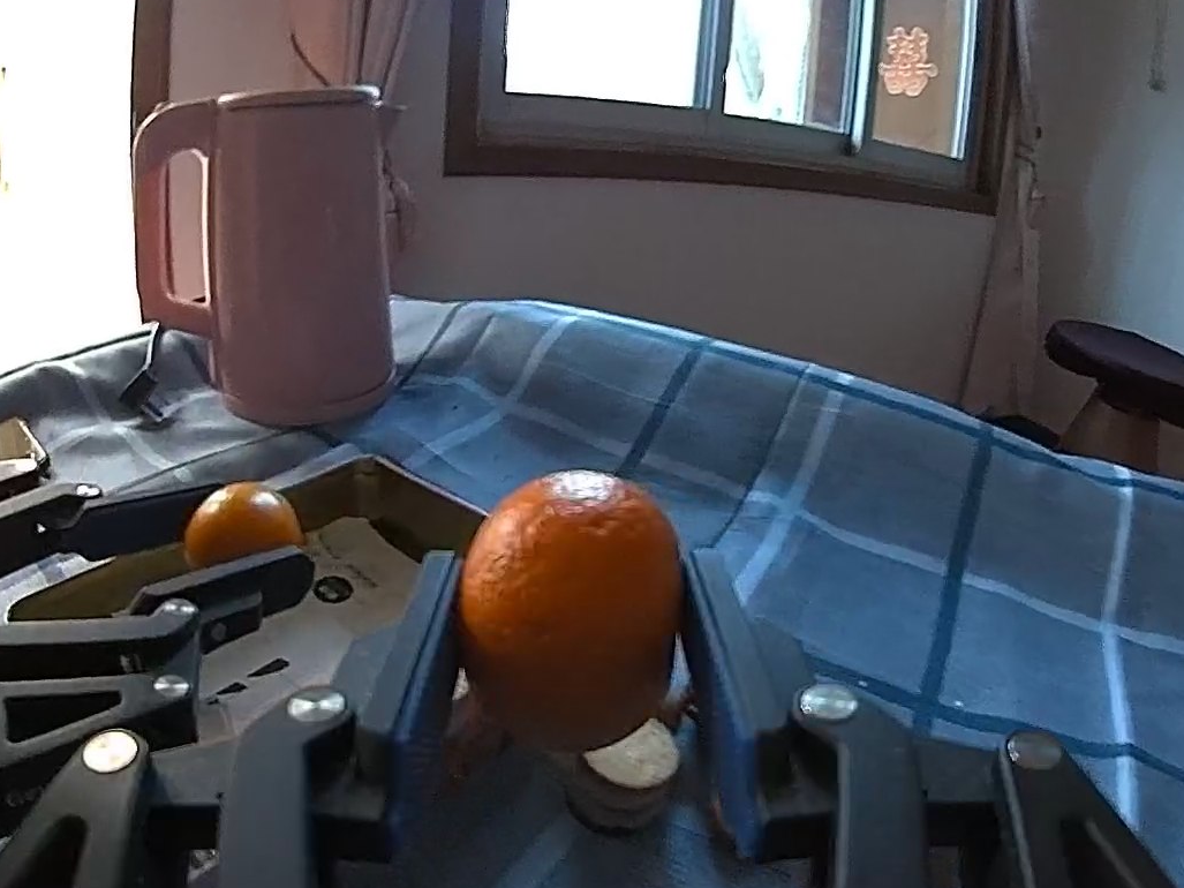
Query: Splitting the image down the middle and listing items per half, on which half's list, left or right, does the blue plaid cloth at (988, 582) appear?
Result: right
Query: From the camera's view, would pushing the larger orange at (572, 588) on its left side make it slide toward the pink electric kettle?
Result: no
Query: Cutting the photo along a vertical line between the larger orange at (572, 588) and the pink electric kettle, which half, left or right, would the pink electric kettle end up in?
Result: left
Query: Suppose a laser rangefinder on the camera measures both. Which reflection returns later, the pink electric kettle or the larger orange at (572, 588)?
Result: the pink electric kettle
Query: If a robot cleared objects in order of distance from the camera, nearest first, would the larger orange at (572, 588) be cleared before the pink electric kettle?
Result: yes
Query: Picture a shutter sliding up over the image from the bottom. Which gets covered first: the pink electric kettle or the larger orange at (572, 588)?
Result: the larger orange
